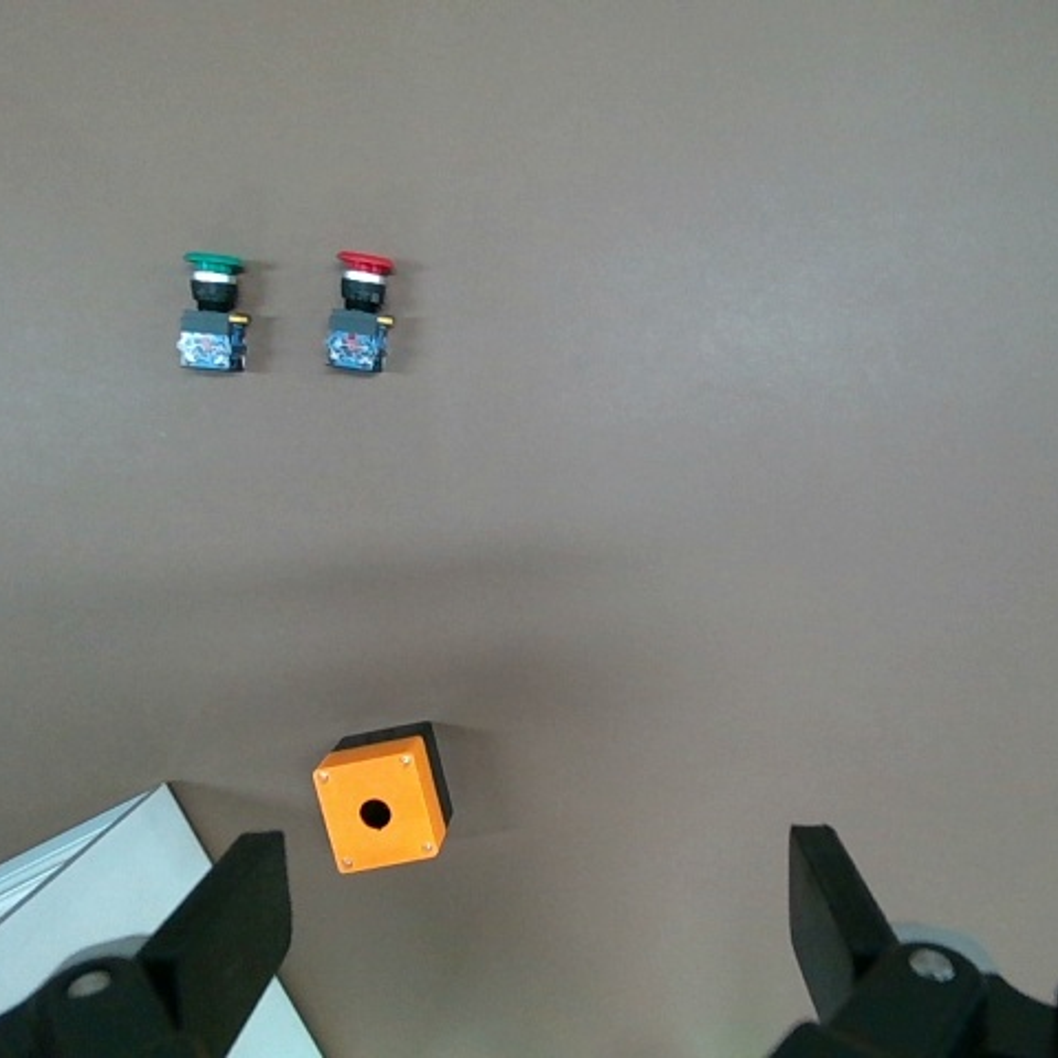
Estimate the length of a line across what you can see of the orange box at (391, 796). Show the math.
Actual span ≈ 8.7 cm
Edges: (322, 812), (445, 785)
Span in the image = sqrt((445 - 322)^2 + (812 - 785)^2) = 126 px
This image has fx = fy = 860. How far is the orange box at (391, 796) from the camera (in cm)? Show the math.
Depth = focal length * actual span / span in the image = 860 * 8.7 / 126 = 59.4 cm
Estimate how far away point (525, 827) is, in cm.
65.2
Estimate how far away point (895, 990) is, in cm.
10.0
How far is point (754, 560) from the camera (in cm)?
62.1
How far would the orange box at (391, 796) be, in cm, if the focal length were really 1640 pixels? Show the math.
Depth = focal length * actual span / span in the image = 1640 * 8.7 / 126 = 113.2 cm
